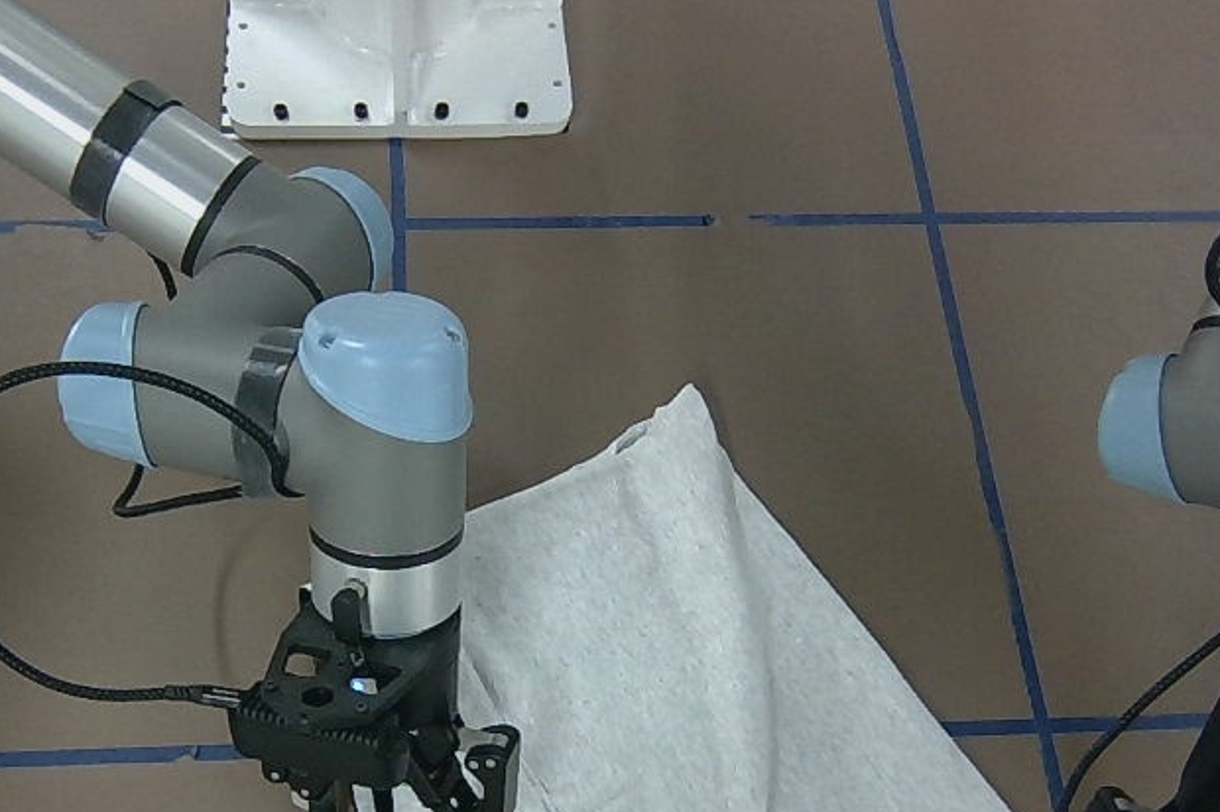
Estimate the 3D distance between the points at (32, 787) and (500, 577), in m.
0.31
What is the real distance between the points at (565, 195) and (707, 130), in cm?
13.3
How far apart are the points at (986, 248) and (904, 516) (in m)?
0.24
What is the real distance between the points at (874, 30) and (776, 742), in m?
0.62
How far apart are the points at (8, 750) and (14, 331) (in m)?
0.30
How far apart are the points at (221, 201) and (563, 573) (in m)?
0.32
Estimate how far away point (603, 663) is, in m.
0.85
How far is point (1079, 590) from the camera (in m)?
0.90
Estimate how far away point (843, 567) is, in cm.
89.3
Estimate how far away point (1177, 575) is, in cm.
91.0
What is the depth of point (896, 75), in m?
1.08
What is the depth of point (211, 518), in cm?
89.1
